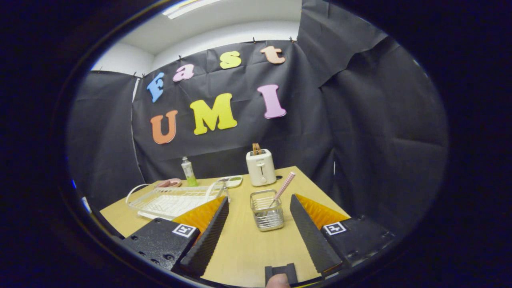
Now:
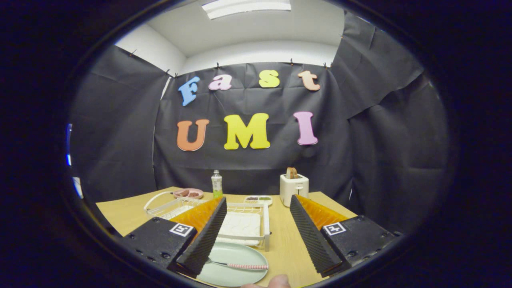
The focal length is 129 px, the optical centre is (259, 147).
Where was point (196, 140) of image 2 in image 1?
[168, 131]
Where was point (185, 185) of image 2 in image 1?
[167, 177]
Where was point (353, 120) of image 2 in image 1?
[324, 88]
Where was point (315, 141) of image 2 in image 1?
[283, 112]
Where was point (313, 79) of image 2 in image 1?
[277, 53]
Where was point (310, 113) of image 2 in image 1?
[275, 86]
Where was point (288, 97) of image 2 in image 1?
[251, 73]
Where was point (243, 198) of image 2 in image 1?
[215, 180]
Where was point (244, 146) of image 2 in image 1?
[212, 128]
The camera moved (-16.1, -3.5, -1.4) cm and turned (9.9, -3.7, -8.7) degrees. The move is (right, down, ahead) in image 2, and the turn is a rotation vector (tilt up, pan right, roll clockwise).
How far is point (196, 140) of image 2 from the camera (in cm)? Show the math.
In image 1: (168, 131)
Lens distortion: too large to triangulate
Depth ≈ 93.3 cm
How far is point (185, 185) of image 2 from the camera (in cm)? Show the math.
In image 1: (167, 177)
Lens distortion: too large to triangulate
Depth ≈ 88.0 cm
